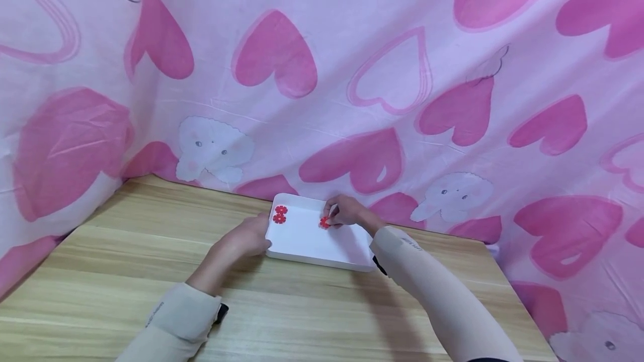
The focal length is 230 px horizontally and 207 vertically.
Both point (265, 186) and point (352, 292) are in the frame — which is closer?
point (352, 292)

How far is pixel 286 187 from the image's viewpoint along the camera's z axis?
59.0 centimetres

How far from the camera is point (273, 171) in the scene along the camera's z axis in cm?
55.3

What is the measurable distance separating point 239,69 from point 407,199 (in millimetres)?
520

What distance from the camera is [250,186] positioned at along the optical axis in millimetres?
587

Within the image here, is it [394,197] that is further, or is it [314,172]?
[394,197]

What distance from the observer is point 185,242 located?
0.46 metres

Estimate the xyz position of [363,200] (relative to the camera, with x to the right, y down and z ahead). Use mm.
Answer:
(114, 60, 627)

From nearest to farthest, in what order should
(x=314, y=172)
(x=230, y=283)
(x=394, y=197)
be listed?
(x=230, y=283), (x=314, y=172), (x=394, y=197)

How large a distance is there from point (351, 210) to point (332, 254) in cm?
12.1

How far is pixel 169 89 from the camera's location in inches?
17.44

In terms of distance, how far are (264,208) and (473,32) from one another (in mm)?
568

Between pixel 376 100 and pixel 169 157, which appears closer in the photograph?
pixel 376 100

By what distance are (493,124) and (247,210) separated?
591 mm

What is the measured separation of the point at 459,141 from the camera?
52.1cm

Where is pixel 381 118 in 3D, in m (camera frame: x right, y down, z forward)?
(0.121, -0.135, 0.464)

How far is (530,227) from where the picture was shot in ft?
2.15

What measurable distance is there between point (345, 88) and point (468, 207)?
489 mm

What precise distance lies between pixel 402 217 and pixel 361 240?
6.30 inches

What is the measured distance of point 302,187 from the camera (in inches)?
23.26

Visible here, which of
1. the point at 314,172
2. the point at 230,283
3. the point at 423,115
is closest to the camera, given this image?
the point at 230,283

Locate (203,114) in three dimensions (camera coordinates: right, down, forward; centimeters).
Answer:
(-24.2, -15.1, 48.1)

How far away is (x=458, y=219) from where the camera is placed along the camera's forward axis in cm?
66.6
